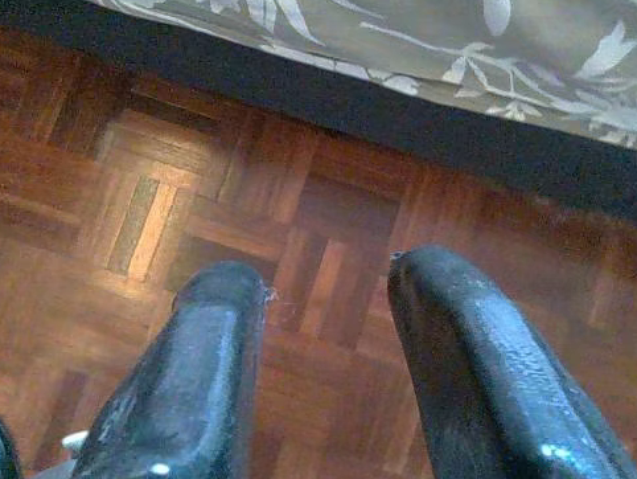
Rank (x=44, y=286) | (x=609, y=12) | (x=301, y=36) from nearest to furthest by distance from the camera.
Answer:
(x=609, y=12)
(x=301, y=36)
(x=44, y=286)

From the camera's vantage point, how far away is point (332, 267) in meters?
0.69

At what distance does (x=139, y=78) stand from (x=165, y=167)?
121mm

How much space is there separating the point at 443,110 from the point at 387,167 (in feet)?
0.70

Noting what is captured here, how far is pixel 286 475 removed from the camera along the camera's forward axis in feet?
2.23

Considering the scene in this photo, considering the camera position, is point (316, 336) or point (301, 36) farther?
point (316, 336)

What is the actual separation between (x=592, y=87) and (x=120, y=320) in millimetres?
573

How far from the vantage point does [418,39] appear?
0.41 meters

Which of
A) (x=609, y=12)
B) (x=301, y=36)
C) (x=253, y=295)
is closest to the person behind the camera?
(x=253, y=295)

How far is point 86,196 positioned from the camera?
2.237 ft

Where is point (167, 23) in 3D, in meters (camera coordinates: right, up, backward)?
(-0.136, 0.194, -0.480)

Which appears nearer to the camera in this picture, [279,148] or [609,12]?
[609,12]

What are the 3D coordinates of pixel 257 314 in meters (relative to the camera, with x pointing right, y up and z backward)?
(-0.009, -0.011, -0.081)

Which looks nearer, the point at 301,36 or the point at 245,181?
the point at 301,36

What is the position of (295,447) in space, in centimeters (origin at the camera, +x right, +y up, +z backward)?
(-3.0, -26.7, -68.2)

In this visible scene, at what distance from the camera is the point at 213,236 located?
0.69m

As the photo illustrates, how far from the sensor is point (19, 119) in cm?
68.6

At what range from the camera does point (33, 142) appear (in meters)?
0.69

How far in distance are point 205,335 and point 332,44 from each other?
40.7 cm

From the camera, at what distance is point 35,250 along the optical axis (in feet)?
2.21

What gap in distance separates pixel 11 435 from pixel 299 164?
0.48 metres

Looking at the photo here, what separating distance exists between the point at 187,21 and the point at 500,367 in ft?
1.55

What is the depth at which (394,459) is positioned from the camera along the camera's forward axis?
68.5cm
